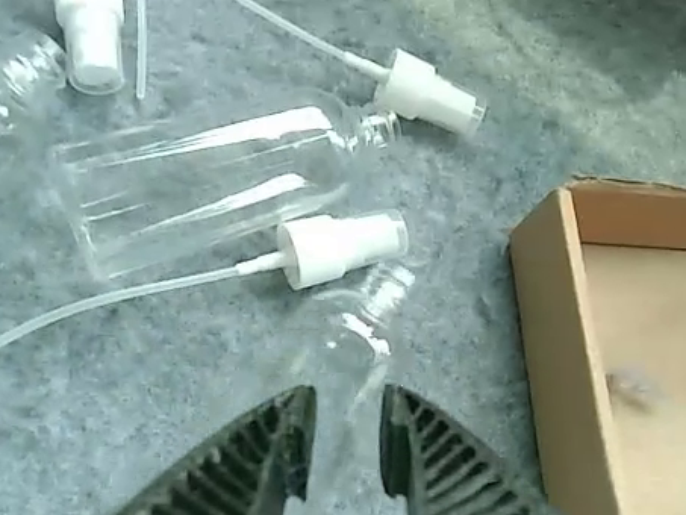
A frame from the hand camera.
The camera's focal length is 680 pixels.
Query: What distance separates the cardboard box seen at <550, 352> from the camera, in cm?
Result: 22.4 centimeters, roughly.
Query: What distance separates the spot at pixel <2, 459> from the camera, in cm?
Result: 19.4 centimeters, roughly.
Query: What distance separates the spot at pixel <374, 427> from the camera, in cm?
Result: 22.2 centimeters, roughly.
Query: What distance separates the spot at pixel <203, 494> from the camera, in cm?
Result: 9.1 centimeters, roughly.
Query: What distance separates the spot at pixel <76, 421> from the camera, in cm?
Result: 20.2 centimeters, roughly.
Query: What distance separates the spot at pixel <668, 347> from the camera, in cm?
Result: 25.9 centimeters, roughly.
